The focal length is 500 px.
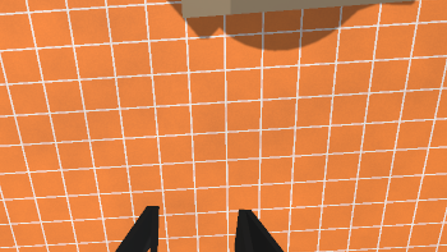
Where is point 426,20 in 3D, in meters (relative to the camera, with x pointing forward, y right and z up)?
(0.231, 0.089, 0.047)

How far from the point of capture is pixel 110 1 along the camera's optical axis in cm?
21.0

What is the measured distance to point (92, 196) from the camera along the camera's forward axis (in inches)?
10.39

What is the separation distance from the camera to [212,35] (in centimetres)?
22.3

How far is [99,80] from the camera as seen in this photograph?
0.229 metres

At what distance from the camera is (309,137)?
0.845 feet

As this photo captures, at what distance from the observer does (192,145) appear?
0.253 m

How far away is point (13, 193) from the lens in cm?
25.8

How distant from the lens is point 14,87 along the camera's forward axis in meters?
0.226

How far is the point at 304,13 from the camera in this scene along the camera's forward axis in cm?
22.2
